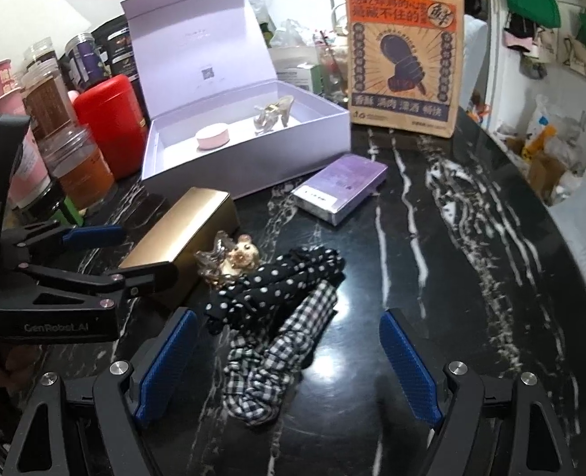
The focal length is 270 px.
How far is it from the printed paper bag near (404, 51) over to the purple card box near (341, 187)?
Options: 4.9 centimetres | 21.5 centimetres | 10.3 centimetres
21.5 centimetres

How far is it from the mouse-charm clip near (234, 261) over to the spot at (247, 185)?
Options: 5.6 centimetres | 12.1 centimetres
12.1 centimetres

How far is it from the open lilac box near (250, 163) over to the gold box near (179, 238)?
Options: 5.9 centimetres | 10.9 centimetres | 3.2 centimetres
10.9 centimetres

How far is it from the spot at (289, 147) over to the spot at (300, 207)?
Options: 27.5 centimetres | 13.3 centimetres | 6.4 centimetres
6.4 centimetres

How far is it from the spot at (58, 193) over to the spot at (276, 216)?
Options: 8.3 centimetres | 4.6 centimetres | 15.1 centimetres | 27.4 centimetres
27.4 centimetres

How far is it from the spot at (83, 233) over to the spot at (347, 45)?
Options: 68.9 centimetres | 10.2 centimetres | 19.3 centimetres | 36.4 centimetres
36.4 centimetres

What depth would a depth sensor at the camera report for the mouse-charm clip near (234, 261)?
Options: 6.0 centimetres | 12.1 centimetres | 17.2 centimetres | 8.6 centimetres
17.2 centimetres

